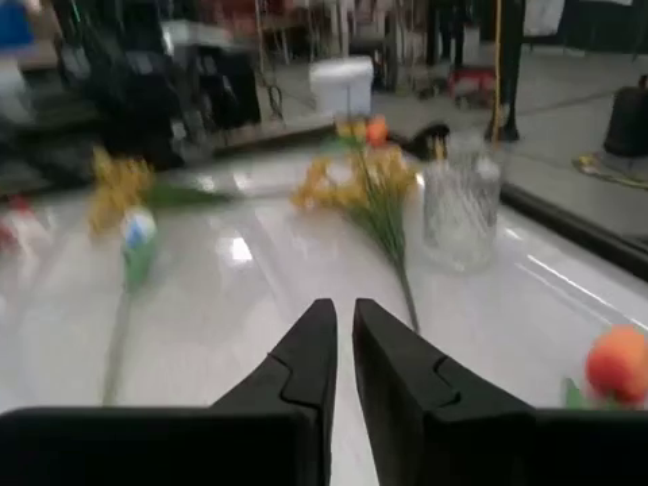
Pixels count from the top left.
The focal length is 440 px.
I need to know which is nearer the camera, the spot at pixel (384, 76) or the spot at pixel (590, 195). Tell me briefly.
Pretty sure it's the spot at pixel (590, 195).

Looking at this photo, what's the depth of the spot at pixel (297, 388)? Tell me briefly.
Somewhere near 0.06 meters.

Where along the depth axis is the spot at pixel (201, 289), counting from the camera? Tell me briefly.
Around 0.41 meters.

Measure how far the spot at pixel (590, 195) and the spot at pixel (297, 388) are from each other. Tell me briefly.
Somewhere around 2.73 meters.

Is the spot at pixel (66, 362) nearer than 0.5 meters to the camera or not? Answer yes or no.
yes

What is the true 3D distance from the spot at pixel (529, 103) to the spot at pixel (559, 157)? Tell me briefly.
Approximately 1.09 meters.

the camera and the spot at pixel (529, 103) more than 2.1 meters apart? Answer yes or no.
yes

